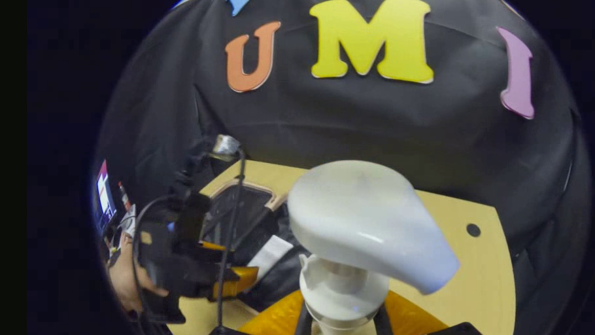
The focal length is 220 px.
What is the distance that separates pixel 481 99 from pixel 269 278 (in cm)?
74.9

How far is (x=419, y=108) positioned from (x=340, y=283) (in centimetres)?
60.1

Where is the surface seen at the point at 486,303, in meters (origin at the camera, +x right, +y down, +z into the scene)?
(0.357, 0.279, 0.206)

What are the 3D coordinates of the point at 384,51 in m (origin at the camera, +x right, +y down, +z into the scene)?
(0.210, -0.380, 0.482)

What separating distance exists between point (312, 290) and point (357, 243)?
0.057 metres

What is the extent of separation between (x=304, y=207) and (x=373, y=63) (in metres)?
0.600

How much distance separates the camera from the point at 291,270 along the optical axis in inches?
14.59

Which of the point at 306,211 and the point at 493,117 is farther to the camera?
the point at 493,117

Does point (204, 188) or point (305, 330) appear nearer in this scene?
point (305, 330)

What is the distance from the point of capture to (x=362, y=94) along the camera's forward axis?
567 millimetres

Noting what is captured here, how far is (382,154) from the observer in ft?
2.106

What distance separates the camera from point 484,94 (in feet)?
1.347

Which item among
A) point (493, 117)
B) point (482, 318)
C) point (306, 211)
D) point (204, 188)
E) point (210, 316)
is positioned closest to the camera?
point (306, 211)

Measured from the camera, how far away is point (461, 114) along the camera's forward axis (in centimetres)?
47.2

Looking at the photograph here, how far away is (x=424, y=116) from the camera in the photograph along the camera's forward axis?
0.524 meters

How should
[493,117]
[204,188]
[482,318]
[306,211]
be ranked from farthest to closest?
[204,188], [493,117], [482,318], [306,211]

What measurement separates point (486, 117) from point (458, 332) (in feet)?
2.190

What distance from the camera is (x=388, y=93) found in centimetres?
53.8

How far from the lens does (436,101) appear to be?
0.488 m

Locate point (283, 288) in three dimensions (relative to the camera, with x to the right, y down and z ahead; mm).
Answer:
(-35, 245, 336)

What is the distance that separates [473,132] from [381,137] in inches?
11.36

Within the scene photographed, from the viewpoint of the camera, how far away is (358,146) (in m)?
0.661

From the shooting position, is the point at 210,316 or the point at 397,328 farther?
the point at 210,316
